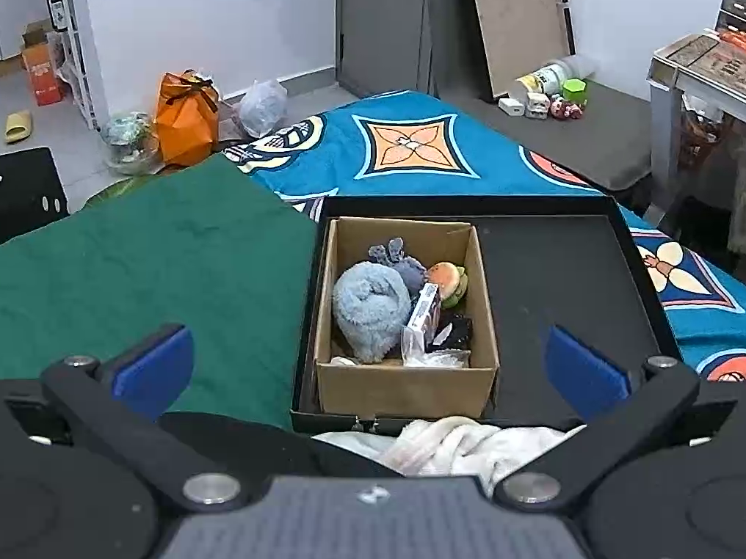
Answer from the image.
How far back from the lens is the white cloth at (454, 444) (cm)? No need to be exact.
42 cm.
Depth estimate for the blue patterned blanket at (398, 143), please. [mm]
915 mm.
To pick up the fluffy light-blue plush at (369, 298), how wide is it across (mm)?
77 mm.
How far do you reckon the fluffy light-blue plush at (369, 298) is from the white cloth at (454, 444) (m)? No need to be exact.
0.17 m.
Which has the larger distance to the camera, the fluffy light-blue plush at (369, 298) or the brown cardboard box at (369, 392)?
The fluffy light-blue plush.
